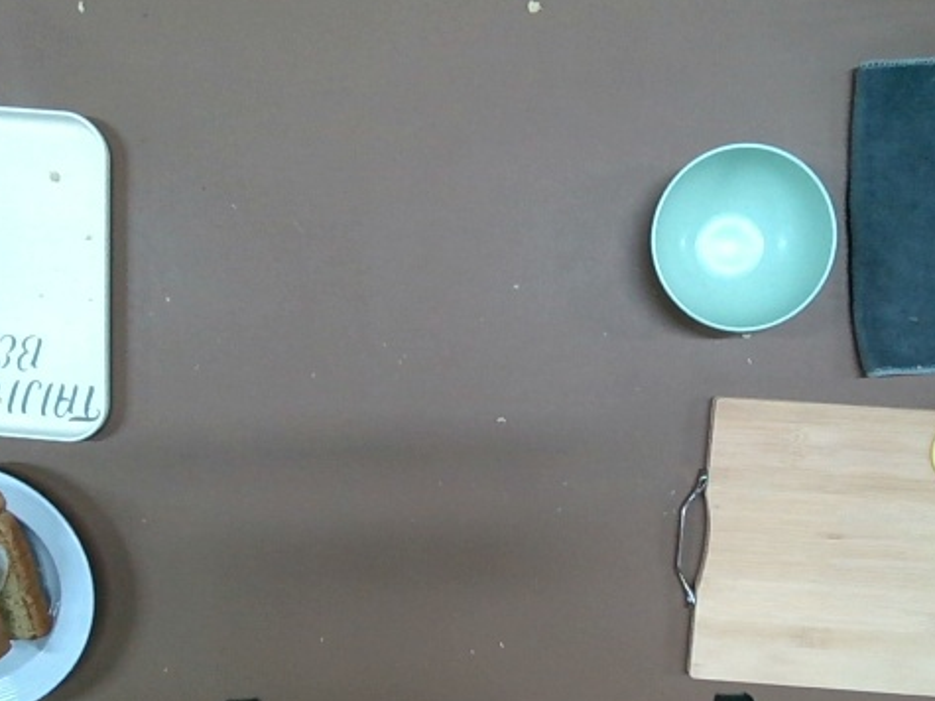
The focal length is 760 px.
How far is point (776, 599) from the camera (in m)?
0.628
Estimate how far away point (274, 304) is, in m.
0.624
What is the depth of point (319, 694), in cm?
66.9
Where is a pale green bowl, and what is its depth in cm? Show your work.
Position in the image: (745, 239)
Opposite edges: (744, 144), (744, 331)
Apparent span = 331 − 144 = 187 px
Real span ≈ 13.4 cm
Distance from the camera = focal length × real span ÷ apparent span = 760 × 13.4 ÷ 187 = 54.5 cm
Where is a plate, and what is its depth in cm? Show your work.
Position in the image: (6, 182)
Opposite edges: (8, 109), (8, 436)
Apparent span = 436 − 109 = 327 px
Real span ≈ 27.0 cm
Distance from the camera = focal length × real span ÷ apparent span = 760 × 27.0 ÷ 327 = 62.8 cm
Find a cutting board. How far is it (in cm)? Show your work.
Position in the image: (849, 566)
Opposite edges: (895, 691), (916, 411)
Apparent span = √((916 − 895)² + (691 − 411)²) = 281 px
Real span ≈ 23.6 cm
Distance from the camera = focal length × real span ÷ apparent span = 760 × 23.6 ÷ 281 = 63.8 cm
